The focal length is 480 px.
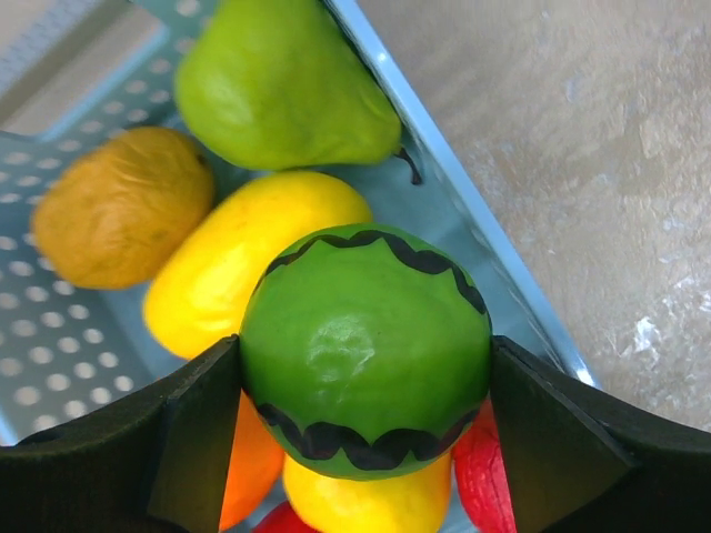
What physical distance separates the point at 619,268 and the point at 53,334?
0.887 ft

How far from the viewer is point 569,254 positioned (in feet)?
0.727

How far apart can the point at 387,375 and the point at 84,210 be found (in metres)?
0.164

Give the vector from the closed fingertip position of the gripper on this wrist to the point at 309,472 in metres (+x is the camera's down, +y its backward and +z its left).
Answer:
(0.055, -0.046, 0.022)

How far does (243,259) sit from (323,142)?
56 millimetres

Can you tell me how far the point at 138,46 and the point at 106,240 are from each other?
8.1 cm

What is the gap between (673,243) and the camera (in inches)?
8.31

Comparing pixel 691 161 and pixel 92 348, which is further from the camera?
pixel 92 348

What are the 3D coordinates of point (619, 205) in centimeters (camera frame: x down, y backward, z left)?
(-2.8, -21.5, -12.0)

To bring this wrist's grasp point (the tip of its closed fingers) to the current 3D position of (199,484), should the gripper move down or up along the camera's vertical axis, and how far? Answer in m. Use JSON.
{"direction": "down", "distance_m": 0.019}

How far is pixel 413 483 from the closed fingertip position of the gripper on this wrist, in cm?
7.2

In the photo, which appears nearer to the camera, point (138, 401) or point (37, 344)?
point (138, 401)

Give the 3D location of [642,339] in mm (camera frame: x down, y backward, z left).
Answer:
(34, -218, -134)

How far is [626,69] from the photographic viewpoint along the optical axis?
208 mm

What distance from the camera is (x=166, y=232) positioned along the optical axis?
0.706 ft

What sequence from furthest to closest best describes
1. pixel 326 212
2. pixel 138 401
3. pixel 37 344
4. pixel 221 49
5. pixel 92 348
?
pixel 92 348 → pixel 37 344 → pixel 326 212 → pixel 221 49 → pixel 138 401

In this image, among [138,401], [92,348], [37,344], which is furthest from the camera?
[92,348]

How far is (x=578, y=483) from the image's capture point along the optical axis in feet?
0.269

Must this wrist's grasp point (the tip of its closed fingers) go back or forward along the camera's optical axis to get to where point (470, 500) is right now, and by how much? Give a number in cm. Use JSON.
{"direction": "forward", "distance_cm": 4.3}

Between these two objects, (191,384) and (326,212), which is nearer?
(191,384)

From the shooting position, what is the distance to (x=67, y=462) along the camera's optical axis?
62 millimetres

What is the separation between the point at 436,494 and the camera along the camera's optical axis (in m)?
0.194

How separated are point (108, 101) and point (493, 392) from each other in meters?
0.199

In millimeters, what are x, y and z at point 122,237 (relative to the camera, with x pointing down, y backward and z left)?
(-13, -210, 100)

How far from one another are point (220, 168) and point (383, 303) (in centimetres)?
16.0

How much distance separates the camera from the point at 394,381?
0.380ft

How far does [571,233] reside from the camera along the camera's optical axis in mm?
221
